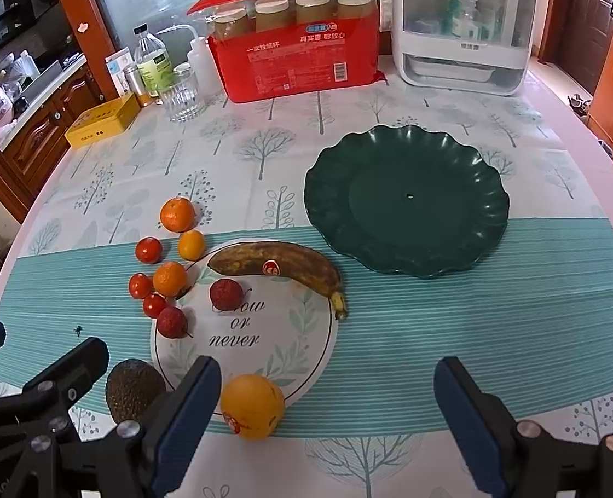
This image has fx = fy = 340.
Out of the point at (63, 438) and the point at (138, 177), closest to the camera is the point at (63, 438).
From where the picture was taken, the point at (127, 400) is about 24.1 cm away.
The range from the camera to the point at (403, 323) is 30.4 cm.
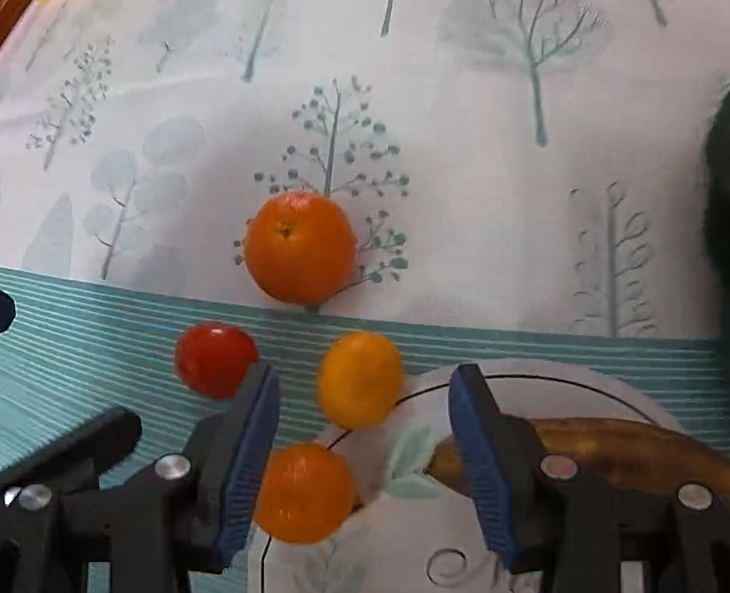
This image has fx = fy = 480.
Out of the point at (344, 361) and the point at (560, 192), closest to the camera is the point at (344, 361).
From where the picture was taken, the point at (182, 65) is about 27.4 cm away.
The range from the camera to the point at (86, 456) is 10.9 cm.
